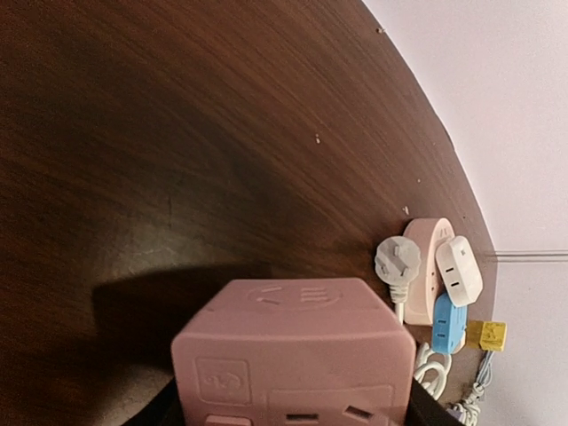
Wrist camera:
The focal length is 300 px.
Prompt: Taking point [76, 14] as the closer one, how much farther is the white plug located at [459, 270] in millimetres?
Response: about 132mm

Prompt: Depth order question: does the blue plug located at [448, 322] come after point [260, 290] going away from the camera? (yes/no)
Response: yes

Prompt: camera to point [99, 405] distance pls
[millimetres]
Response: about 80mm

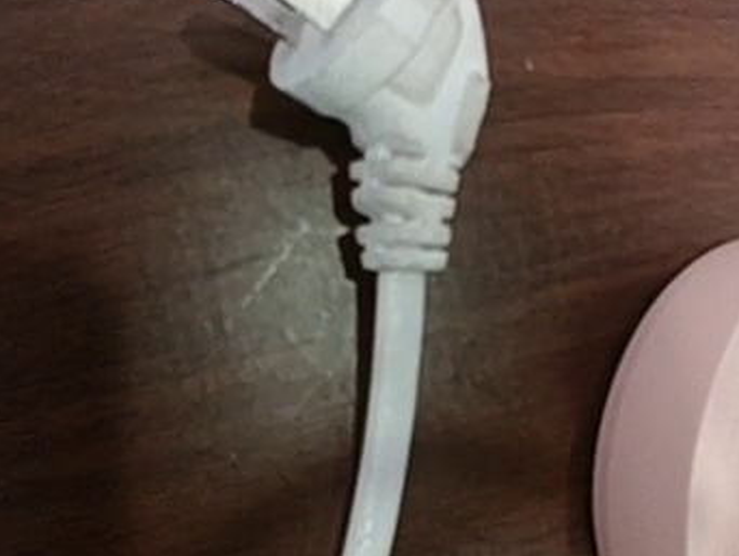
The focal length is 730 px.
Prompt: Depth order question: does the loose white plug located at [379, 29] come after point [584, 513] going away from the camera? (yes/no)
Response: no

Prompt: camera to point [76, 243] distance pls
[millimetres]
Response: about 107mm

